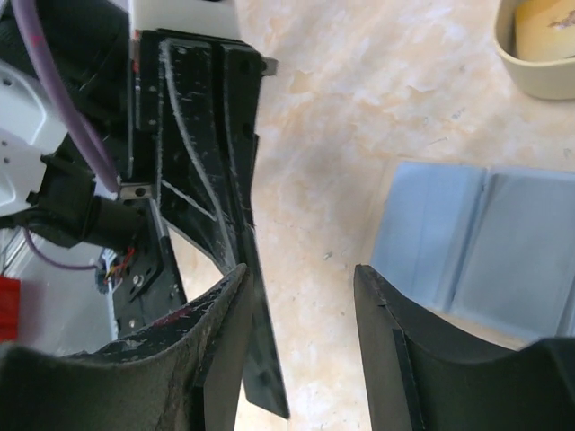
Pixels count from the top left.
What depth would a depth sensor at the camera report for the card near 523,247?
Around 0.208 metres
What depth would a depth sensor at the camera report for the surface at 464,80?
Around 0.277 metres
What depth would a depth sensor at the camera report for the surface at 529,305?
Around 0.200 metres
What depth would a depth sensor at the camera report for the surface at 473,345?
Around 0.071 metres
